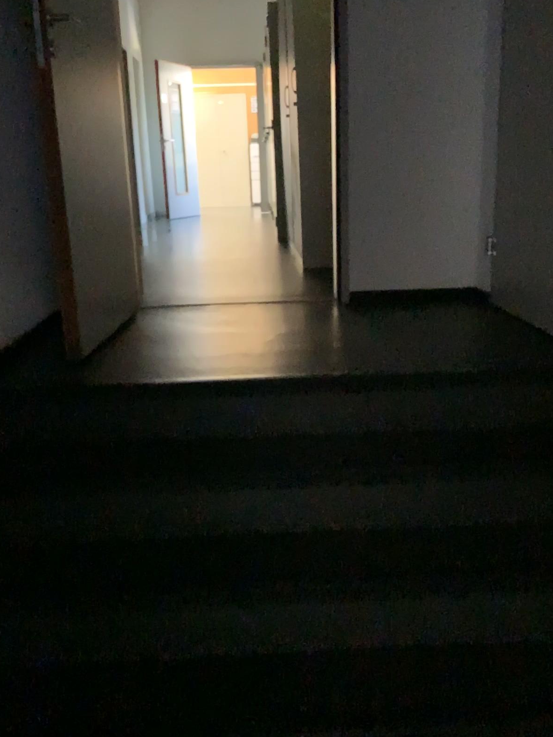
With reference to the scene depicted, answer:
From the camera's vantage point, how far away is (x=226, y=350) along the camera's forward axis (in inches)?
98.8

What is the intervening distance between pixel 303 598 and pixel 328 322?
1392 millimetres

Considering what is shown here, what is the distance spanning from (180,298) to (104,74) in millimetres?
1170

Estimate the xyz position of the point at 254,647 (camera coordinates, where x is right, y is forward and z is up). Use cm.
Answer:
(-5, 174, -65)

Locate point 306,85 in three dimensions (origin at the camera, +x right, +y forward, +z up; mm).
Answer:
(179, 4408, 1671)

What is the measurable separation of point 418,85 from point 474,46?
0.27 metres

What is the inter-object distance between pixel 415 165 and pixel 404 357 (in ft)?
3.94

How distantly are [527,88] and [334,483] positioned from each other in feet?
5.35

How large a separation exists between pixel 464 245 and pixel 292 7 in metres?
2.14

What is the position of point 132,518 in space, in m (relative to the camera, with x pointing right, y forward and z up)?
(-0.37, 1.95, -0.39)

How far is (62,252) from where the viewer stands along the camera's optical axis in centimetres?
273

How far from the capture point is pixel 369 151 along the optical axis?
3171mm

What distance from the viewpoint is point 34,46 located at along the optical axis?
2.87m

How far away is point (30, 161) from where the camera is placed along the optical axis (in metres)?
2.80

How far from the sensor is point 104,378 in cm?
222

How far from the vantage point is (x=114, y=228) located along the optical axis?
8.65ft

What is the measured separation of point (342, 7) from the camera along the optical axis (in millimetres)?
3043

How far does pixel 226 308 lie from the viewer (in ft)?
10.6
